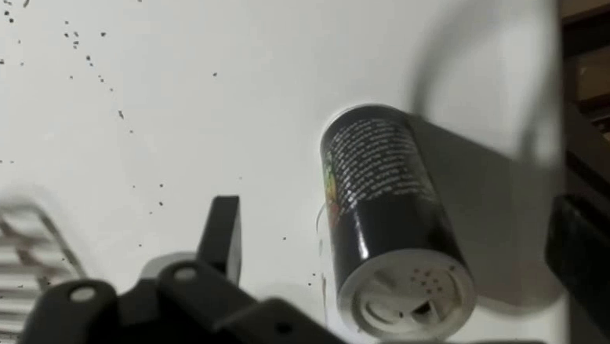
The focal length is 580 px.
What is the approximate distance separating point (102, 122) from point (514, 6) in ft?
0.566

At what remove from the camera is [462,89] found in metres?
0.239

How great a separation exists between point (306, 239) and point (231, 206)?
13.4 centimetres

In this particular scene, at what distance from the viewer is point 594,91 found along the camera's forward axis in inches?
46.19

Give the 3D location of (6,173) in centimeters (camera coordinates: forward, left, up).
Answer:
(25.2, 13.2, 0.0)

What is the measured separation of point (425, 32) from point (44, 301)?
0.171 m

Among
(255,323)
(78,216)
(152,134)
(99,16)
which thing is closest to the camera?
(255,323)

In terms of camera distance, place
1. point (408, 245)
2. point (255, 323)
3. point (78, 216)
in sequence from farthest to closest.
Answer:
point (78, 216), point (408, 245), point (255, 323)

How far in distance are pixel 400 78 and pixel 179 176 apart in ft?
0.347

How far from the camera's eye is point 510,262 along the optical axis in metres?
0.294

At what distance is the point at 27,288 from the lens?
0.290 metres

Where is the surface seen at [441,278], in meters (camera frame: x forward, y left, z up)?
(0.185, -0.043, -0.033)

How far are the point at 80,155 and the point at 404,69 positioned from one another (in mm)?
143

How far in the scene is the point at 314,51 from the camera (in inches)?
8.91

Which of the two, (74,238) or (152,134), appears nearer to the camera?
(152,134)

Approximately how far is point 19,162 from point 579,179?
32.45 inches

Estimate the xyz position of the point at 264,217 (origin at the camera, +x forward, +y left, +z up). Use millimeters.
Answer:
(272, 19, -21)

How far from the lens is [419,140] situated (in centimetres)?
25.2

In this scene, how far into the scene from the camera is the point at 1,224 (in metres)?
0.267

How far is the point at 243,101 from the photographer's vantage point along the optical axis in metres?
0.237

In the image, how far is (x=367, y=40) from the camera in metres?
0.225

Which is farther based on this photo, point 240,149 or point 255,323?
point 240,149
